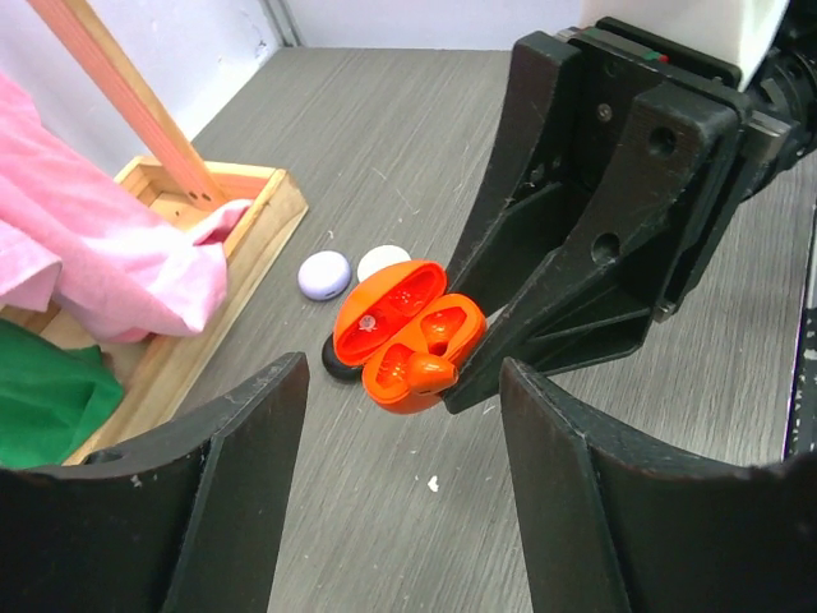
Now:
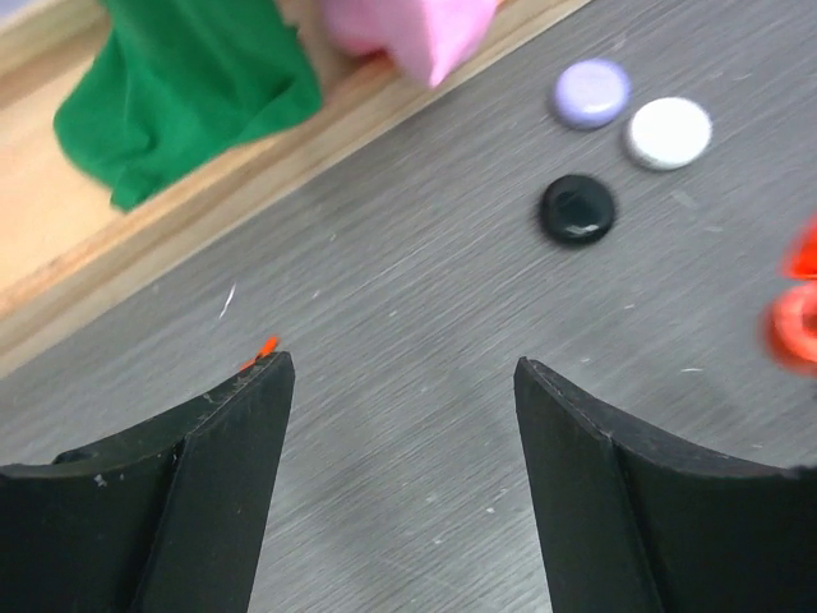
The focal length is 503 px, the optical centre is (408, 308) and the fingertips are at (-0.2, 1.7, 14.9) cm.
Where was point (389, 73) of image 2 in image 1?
[169, 340]
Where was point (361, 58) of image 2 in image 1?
[143, 341]
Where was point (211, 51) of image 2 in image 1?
[14, 400]
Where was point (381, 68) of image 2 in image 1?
[161, 340]
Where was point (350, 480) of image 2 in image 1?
out of view
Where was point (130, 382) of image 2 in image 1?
out of view
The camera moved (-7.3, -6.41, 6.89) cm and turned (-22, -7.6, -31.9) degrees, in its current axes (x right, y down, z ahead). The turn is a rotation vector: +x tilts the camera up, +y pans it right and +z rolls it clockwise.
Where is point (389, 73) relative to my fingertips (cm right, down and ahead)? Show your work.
Same point in image 1: (169, 340)
Lens distortion: small
Without the rotation = (169, 340) rotated by (22, 7.6, 31.9) degrees = (299, 31)
Disparity in x = 299 - 389 = -90 px
Pixels from centre = 299 - 408 = -109 px
Depth = (focal length × move right - pixels from centre × move ahead) / disparity = (503 × (-7.3) - (-109) × 6.89) / (-90) = (-3671.9 - (-751.01)) / (-90) = -2920.89 / (-90) = 32.5 cm
Right of the camera ≈ -1.2 cm
Down from the camera ≈ -15.3 cm
From the fingertips = (right, down, depth) - fingertips = (-1.2, -15.3, 32.5) - (-0.2, 1.7, 14.9) = (-1.0, -17.0, 17.6) cm
Between the fingers? no
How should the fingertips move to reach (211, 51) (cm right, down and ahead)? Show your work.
Same point in image 1: (14, 400)
Lens distortion: small
Without the rotation = (14, 400) rotated by (22, 7.6, 31.9) degrees = (146, 10)
Disparity in x = 146 - 211 = -65 px
Pixels from centre = 146 - 408 = -262 px
Depth = (focal length × move right - pixels from centre × move ahead) / disparity = (503 × (-7.3) - (-262) × 6.89) / (-65) = (-3671.9 - (-1805.18)) / (-65) = -1866.72 / (-65) = 28.7 cm
Right of the camera ≈ -11.4 cm
Down from the camera ≈ -14.9 cm
From the fingertips = (right, down, depth) - fingertips = (-11.4, -14.9, 28.7) - (-0.2, 1.7, 14.9) = (-11.2, -16.6, 13.8) cm
Between the fingers? no
